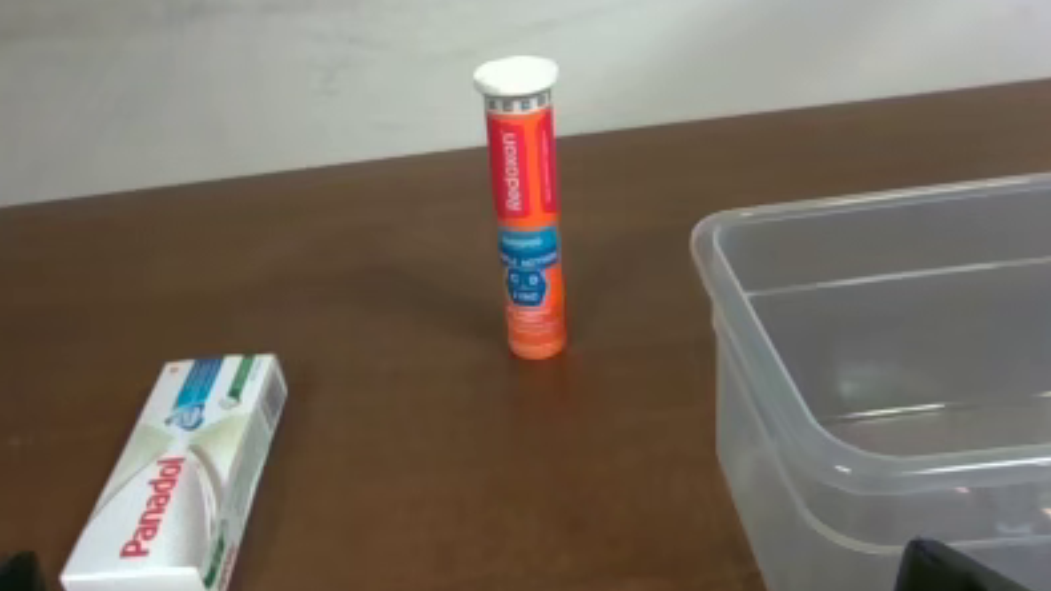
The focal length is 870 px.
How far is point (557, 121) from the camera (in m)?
0.618
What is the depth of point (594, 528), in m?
0.318
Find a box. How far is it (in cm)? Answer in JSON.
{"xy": [152, 555], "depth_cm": 29.4}
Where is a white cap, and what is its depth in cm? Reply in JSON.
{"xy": [514, 75], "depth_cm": 34.1}
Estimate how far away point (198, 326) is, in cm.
46.2
